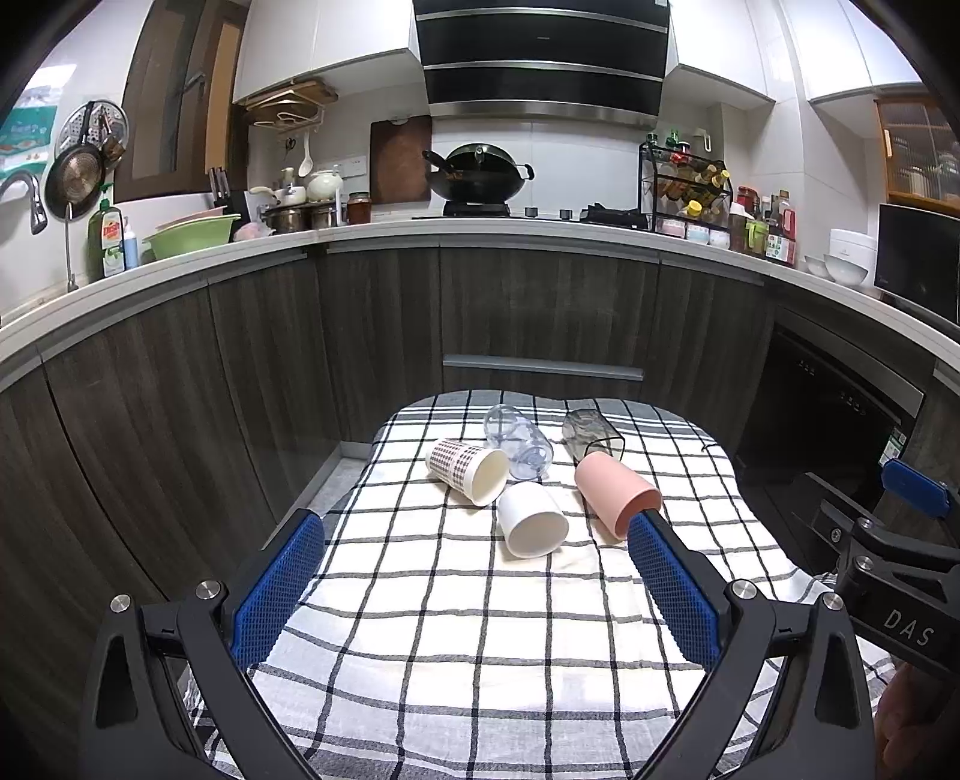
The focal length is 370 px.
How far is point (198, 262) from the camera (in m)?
0.51
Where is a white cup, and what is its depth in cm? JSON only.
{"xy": [531, 519], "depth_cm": 35.2}
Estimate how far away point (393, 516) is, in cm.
42.9
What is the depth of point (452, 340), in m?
1.04
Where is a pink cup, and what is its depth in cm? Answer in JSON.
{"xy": [617, 501], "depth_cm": 37.7}
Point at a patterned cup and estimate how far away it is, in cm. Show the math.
Location: (467, 470)
Endpoints: (453, 488), (482, 447)
Size in the image = √((482 − 453)² + (488 − 447)²) = 50 px
True size ≈ 6.2 cm
Depth = focal length × true size ÷ size in the image = 370 × 6.2 ÷ 50 = 45.9 cm
